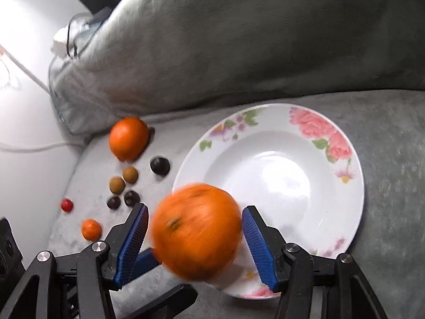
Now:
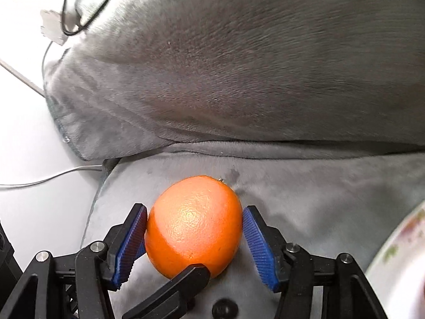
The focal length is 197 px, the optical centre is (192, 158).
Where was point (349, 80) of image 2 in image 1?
[169, 67]
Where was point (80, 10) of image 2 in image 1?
[76, 45]
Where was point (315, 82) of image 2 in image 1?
[159, 72]
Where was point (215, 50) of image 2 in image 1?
[123, 66]
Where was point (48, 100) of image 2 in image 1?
[51, 94]
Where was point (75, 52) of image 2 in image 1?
[73, 66]
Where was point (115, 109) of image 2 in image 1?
[93, 99]
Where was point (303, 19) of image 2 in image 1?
[143, 50]
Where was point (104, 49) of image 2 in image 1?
[87, 66]
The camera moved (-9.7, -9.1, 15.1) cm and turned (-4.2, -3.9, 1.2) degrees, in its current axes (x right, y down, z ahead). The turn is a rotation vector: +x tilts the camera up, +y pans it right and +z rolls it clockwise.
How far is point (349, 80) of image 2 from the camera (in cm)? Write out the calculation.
Same point in image 1: (169, 67)
Lens distortion: too large to triangulate
Depth by eye ≈ 7.2 cm
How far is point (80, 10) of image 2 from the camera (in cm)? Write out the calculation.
Same point in image 1: (76, 45)
Lens distortion: too large to triangulate
Depth by eye ≈ 10.7 cm
